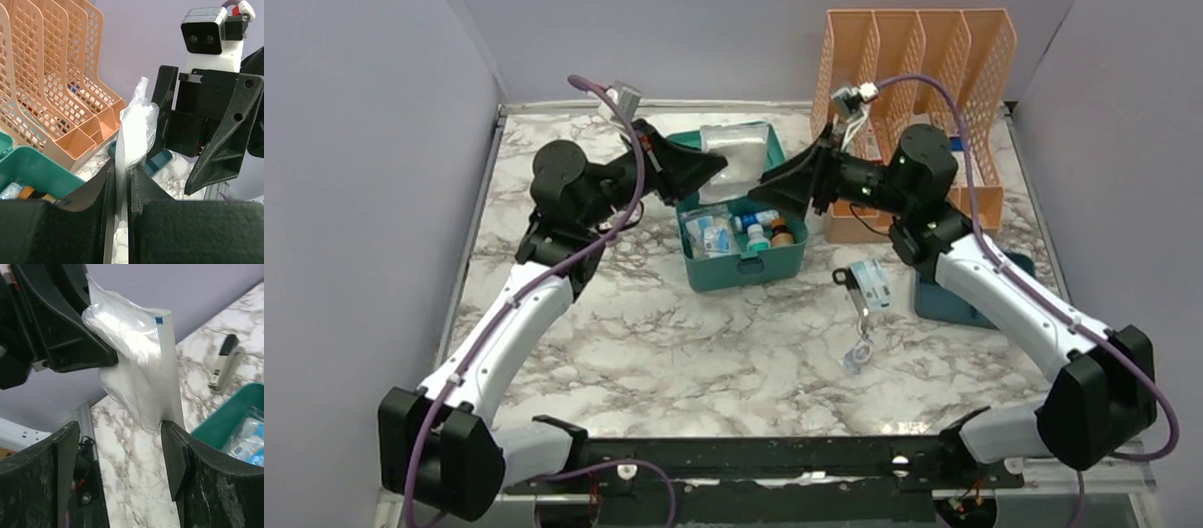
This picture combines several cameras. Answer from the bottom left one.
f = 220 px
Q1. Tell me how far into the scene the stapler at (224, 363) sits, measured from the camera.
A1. 0.511 m

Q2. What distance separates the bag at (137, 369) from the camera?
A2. 0.132 m

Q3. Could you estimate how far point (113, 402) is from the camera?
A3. 0.738 m

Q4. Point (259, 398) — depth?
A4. 0.364 m

